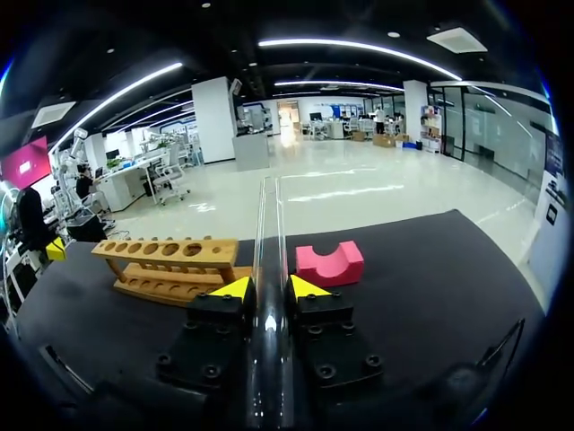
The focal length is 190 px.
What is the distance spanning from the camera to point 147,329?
0.528 feet

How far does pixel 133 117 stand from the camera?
175.31 inches

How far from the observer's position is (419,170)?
9.797ft

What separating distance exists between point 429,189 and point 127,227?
458.4 centimetres

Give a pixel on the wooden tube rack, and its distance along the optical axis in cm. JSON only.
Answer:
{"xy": [170, 261], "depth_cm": 16.5}

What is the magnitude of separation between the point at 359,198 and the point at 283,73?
445.1cm

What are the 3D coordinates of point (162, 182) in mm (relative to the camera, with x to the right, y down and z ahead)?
(-1786, -416, 2607)

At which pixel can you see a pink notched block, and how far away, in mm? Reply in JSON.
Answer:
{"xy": [329, 265], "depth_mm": 224}

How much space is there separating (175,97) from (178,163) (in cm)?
332.8

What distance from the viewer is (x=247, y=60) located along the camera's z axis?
3.080 meters

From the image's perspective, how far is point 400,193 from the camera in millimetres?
2258

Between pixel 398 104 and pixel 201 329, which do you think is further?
pixel 398 104

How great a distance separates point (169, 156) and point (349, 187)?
309.7cm

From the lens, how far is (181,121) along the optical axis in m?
4.983

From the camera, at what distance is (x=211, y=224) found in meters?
2.054

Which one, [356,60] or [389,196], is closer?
[389,196]

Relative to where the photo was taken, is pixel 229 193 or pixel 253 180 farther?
pixel 253 180

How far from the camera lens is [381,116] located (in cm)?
504.7

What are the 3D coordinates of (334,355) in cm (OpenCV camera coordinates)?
(2.2, 5.4, 5.2)

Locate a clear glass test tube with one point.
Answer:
(265, 234)
